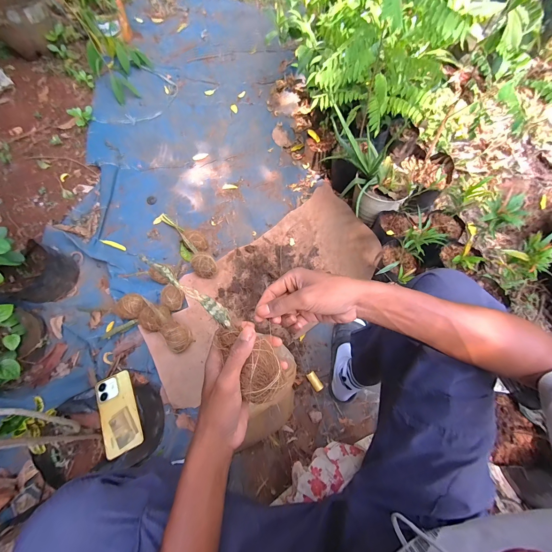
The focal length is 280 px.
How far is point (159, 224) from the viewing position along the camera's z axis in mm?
1035

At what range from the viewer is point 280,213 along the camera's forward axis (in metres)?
1.057

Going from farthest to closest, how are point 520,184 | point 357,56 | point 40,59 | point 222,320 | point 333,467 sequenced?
point 40,59, point 520,184, point 357,56, point 333,467, point 222,320

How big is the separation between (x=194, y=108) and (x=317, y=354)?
115.0 centimetres

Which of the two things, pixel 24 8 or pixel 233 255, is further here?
pixel 24 8

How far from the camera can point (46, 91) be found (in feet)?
3.837

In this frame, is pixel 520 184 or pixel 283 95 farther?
pixel 283 95

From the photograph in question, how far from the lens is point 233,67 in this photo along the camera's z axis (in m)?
1.430

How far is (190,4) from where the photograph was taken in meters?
1.570

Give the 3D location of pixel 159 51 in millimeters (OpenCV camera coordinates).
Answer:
(-581, -1124, 1399)

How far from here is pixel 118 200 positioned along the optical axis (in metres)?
1.031

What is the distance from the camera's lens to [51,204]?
0.969 metres

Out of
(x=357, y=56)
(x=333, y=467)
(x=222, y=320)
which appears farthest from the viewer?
(x=357, y=56)

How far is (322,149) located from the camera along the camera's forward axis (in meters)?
1.040

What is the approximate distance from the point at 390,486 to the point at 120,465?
51.1 cm

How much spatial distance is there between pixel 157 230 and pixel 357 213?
0.706 m

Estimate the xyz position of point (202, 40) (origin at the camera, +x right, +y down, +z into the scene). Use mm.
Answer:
(-392, -1251, 1483)

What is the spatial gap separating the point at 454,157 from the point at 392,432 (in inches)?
45.95

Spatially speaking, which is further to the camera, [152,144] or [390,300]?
[152,144]

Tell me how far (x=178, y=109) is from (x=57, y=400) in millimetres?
1158

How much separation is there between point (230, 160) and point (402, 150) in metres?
0.693

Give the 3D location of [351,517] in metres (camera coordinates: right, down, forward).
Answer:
(0.116, 0.369, 0.426)

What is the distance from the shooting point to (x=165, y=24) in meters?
1.490
